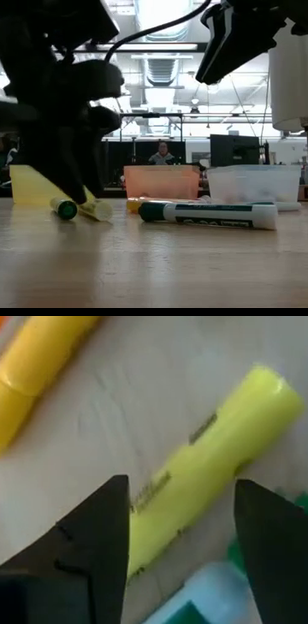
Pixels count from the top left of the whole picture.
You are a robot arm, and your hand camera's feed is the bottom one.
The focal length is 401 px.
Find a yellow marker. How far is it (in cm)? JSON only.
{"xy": [208, 461], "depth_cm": 11.4}
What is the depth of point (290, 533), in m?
0.074
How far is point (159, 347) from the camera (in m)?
0.132
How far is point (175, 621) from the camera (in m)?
0.111
